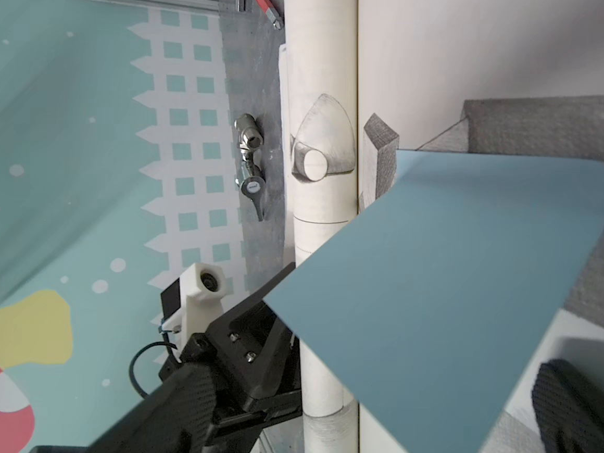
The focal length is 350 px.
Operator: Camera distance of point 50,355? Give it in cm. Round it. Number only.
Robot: 63
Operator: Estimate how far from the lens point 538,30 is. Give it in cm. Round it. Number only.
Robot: 8
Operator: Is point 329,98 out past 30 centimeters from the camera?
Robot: Nope.
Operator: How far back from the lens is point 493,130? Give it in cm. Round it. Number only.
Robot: 10
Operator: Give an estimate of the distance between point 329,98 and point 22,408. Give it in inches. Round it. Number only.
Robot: 27
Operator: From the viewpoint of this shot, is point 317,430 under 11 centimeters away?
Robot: Nope.
